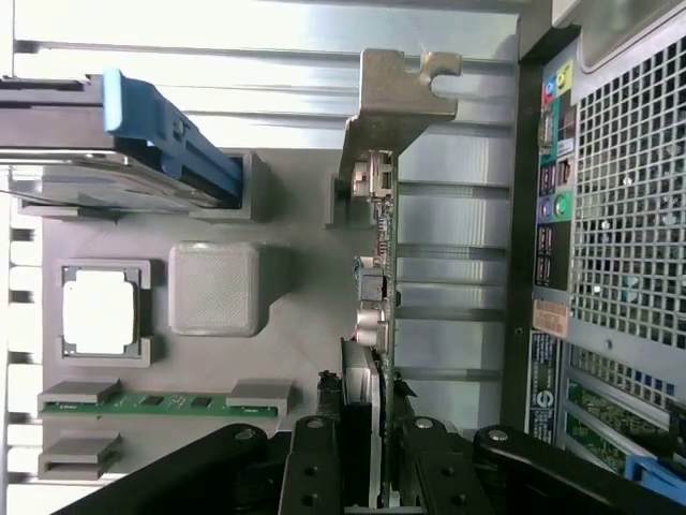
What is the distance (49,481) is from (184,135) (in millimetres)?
271

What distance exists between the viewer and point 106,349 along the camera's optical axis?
252mm

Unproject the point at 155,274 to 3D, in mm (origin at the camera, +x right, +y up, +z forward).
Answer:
(-116, -7, 262)

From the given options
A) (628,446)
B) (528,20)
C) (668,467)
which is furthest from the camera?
(528,20)

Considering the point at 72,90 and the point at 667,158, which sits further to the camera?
the point at 667,158

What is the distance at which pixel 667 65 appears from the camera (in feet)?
0.51

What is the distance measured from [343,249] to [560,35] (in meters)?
0.17

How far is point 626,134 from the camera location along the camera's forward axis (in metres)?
0.18

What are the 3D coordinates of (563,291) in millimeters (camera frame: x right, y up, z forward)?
(117, -15, 221)

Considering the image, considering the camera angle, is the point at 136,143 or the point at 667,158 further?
the point at 667,158

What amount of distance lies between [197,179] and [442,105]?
106 mm

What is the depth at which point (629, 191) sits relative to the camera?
0.17m

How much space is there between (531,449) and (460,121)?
222 millimetres

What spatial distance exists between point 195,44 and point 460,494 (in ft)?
0.95

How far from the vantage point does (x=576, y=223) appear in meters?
0.21

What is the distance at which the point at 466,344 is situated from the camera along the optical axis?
0.897ft

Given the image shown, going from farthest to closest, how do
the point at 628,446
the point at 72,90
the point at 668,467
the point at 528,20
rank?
the point at 528,20 → the point at 628,446 → the point at 668,467 → the point at 72,90

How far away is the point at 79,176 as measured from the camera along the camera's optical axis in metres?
0.14

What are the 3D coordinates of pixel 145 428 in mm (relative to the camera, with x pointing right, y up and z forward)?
(-126, -106, 267)

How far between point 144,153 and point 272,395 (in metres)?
0.17

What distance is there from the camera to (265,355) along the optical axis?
269mm

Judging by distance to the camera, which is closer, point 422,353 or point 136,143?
point 136,143

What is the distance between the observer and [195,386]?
0.27 meters
